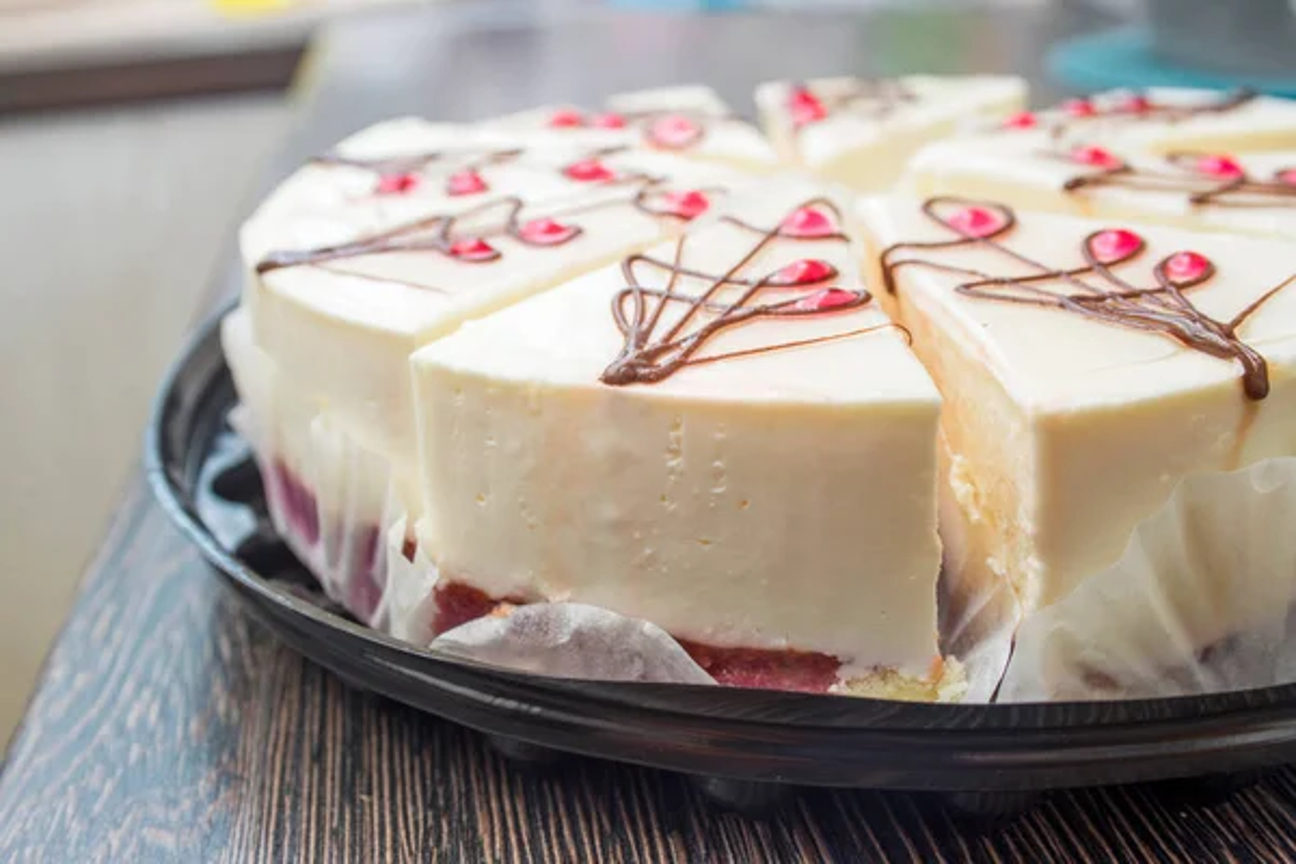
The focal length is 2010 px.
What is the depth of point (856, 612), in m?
0.297
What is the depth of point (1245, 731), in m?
0.274
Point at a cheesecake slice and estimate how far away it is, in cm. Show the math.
Location: (698, 454)
Endpoints: (413, 372), (932, 519)
Size in pixels = √((932 − 413)² + (519 − 372)²) = 539 px
Physical size ≈ 8.0 cm
Depth = focal length × physical size / size in pixels = 2010 × 8.0 / 539 = 29.8 cm
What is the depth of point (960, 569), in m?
0.317
